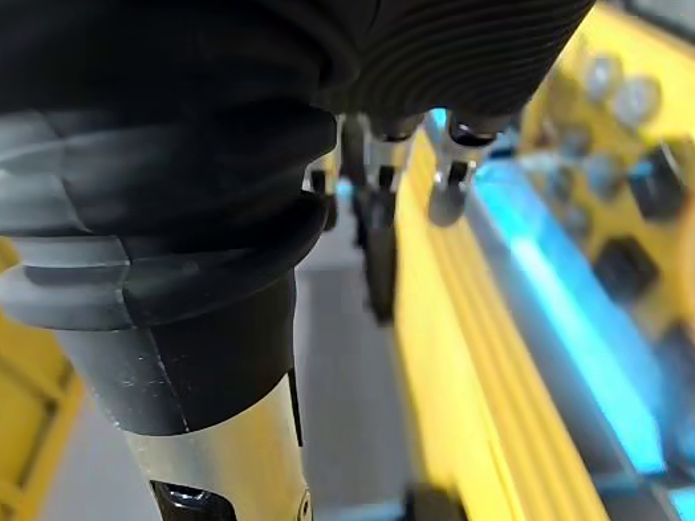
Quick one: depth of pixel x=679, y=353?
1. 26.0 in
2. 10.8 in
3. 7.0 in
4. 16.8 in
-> 1. 26.0 in
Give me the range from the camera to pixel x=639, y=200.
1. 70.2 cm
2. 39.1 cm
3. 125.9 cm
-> 1. 70.2 cm
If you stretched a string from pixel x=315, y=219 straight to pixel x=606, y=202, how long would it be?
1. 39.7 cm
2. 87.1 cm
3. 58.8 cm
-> 2. 87.1 cm
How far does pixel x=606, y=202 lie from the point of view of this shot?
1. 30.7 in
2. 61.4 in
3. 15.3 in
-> 1. 30.7 in
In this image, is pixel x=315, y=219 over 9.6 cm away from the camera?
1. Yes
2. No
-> 2. No
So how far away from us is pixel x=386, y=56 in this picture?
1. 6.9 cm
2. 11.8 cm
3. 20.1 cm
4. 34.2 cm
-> 1. 6.9 cm
